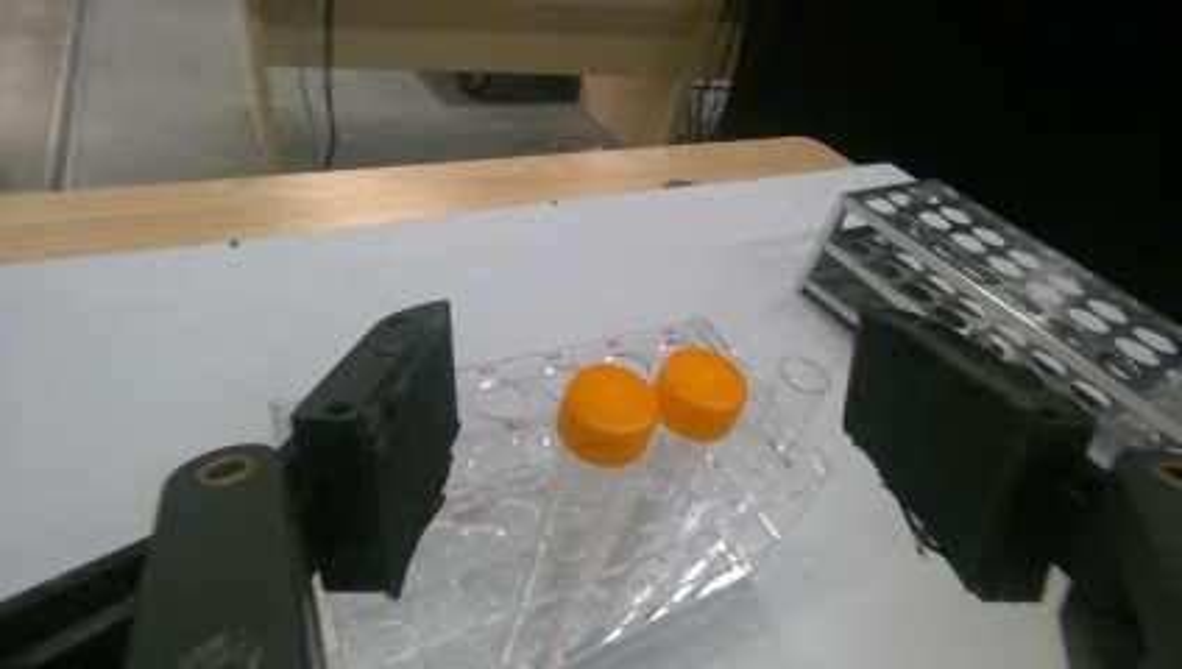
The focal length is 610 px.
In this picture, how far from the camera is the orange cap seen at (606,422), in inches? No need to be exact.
About 5 in from the camera.

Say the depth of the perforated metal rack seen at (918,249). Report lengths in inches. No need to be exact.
It's about 13 in away.

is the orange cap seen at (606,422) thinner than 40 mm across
Yes

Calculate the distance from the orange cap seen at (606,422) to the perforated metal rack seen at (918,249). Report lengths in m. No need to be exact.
Approximately 0.28 m.

